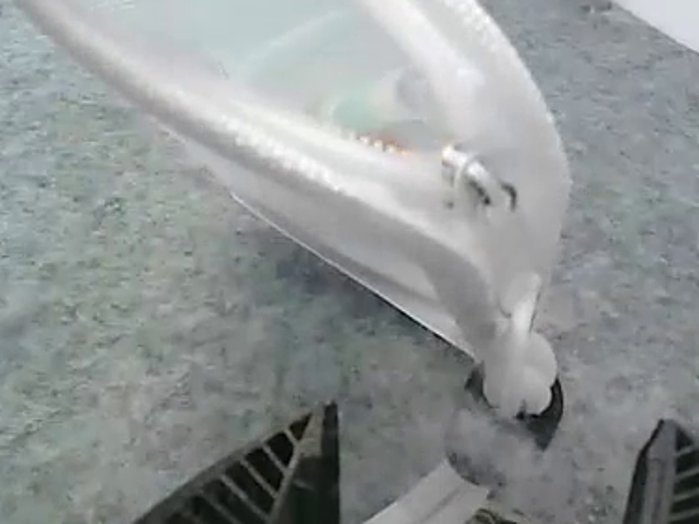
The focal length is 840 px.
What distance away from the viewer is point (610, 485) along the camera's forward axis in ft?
0.84

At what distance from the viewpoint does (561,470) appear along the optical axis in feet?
0.85

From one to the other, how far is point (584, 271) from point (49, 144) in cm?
22.2

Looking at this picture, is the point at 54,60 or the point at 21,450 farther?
the point at 54,60

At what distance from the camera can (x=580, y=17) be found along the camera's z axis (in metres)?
0.47

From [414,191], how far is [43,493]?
0.17 meters

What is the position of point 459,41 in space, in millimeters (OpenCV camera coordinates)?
(16, -32, 120)

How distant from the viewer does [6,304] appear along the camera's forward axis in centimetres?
29.0

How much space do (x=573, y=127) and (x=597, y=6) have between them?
12.9cm

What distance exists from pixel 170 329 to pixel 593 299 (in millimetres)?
156

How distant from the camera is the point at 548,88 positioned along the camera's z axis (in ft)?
1.37

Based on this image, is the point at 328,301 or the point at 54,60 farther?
the point at 54,60

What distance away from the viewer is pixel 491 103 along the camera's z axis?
4.80 inches

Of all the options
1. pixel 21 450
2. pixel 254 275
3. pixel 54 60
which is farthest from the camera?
pixel 54 60

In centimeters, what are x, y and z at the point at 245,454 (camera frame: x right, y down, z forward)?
(-1.4, 2.7, 11.8)

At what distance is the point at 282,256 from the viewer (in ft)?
1.04

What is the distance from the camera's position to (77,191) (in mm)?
334

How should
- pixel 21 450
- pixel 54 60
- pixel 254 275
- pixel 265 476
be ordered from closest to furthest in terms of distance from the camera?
pixel 265 476 < pixel 21 450 < pixel 254 275 < pixel 54 60

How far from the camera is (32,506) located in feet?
0.79

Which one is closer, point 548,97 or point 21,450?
point 21,450

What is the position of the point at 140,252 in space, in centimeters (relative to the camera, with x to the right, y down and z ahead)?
(-7.6, -0.3, 31.3)

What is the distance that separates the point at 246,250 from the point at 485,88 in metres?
0.21

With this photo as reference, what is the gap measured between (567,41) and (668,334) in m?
0.21
